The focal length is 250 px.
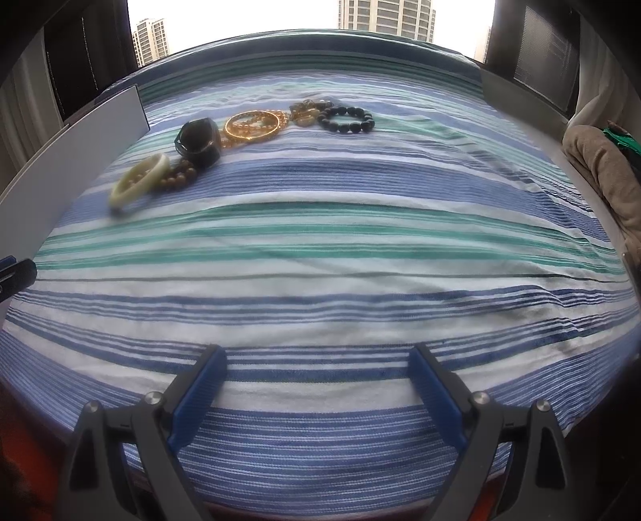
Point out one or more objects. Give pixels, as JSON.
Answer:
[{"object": "pale jade bangle", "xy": [139, 182]}, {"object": "white open box", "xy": [80, 136]}, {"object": "brown wooden bead bracelet", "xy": [179, 176]}, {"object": "dark bangle", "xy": [199, 140]}, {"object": "black bead bracelet", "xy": [347, 118]}]

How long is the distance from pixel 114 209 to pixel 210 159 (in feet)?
0.42

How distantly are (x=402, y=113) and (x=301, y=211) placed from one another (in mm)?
275

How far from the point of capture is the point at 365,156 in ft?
0.78

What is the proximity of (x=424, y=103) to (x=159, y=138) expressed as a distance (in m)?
0.48

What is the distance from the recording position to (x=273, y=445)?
8.7 centimetres

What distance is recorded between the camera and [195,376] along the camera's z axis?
0.08 m

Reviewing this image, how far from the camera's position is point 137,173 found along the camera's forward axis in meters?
0.21

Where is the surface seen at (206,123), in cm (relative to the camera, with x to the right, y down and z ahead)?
(-12.9, -16.4, 22.4)

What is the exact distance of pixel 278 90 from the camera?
37.9 centimetres

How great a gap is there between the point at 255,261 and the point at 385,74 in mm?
654

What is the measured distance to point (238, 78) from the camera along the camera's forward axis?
0.48 metres

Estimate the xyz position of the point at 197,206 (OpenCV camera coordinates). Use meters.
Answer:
(-0.105, -0.052, 0.189)

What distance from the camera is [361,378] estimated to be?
10.8cm

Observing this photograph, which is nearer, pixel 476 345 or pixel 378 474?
pixel 378 474

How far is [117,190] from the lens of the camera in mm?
194

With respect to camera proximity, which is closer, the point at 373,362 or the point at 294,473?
the point at 294,473

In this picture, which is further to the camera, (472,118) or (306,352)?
(472,118)
